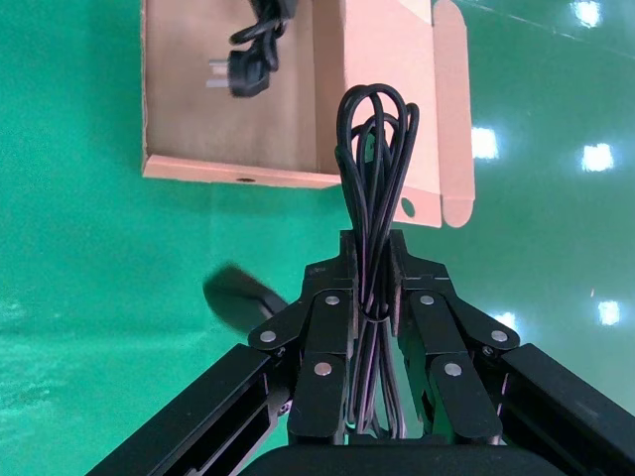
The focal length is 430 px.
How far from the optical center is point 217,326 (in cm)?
39.2

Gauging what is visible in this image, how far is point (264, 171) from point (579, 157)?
52.4cm

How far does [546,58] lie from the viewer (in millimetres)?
619

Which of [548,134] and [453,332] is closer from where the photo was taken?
[453,332]

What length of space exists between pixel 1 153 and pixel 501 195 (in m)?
0.526

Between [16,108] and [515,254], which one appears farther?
[515,254]

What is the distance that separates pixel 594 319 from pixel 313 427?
0.701m

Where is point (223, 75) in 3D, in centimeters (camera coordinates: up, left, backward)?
(14.9, 8.5, -40.5)

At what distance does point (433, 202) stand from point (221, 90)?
262mm

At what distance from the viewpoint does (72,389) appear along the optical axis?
0.343 metres

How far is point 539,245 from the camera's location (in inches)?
22.92

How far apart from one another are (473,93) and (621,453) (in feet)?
1.811

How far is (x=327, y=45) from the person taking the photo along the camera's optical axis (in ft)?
1.408

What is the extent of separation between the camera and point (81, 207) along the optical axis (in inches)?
13.94

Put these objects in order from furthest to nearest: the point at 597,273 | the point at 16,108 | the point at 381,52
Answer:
the point at 597,273, the point at 381,52, the point at 16,108

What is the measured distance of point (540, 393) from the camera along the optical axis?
8.2cm

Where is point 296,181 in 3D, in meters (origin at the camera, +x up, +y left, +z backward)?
(0.052, 0.019, -0.403)

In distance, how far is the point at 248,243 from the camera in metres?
0.409

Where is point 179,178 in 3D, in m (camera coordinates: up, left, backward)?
(0.052, 0.118, -0.381)

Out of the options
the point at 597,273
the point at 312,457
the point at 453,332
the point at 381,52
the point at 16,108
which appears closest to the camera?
the point at 312,457

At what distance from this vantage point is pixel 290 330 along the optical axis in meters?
0.106

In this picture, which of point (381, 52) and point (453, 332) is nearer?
point (453, 332)

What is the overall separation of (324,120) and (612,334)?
0.571m
